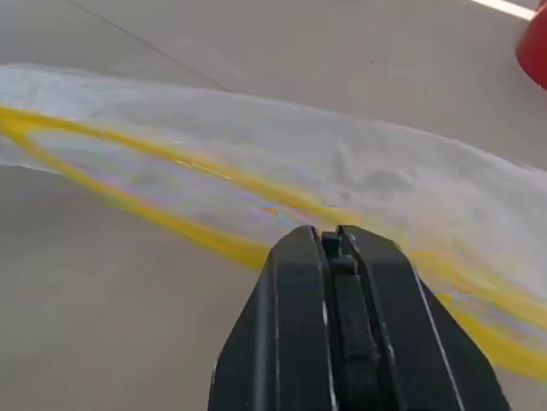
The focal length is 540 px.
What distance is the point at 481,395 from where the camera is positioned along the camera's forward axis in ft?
0.20

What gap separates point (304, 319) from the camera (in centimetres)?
6.7

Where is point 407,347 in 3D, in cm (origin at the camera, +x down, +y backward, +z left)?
(1.7, -6.3, -1.6)

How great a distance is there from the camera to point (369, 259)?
7.6 centimetres

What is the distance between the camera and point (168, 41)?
0.32 meters

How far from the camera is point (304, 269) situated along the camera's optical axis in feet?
0.25

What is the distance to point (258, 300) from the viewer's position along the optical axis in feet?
0.24

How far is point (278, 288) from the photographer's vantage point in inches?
2.86

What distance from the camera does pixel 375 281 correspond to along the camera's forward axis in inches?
2.82

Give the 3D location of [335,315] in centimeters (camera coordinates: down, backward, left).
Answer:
(1.4, -7.0, -0.8)

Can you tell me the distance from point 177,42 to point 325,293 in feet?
0.91

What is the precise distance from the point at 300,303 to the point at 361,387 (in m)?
0.01

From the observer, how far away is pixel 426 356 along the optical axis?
6.3 cm

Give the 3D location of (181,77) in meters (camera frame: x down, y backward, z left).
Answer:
(-0.071, -0.292, 0.051)
